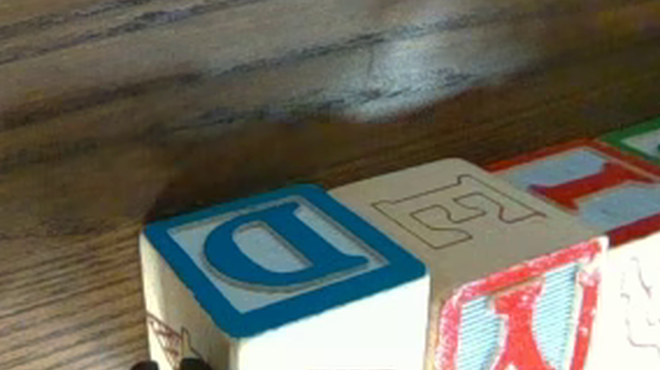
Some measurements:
Tell me how far into the scene the spot at pixel (242, 98) sits, measured from the camera. Answer in millimetres. Roughly is fine. Say it as you would aloud.
Answer: one hundred ten millimetres
So how far away from us is the spot at pixel (22, 315) in this picture? Answer in millimetres. Roughly is fine. Say it as you would aloud.
Answer: one hundred three millimetres
The spot at pixel (122, 329) is how far from the camera? Answer in millimetres. Roughly is fine. Say it as you would aloud.
Answer: one hundred fourteen millimetres
At what distance from the camera does the spot at pixel (403, 194) appear? Answer in millimetres. Roughly is fine. Say it as you would aloud.
Answer: one hundred twenty-four millimetres
which one is more distant the spot at pixel (77, 159) or the spot at pixel (568, 212)
Answer: the spot at pixel (568, 212)
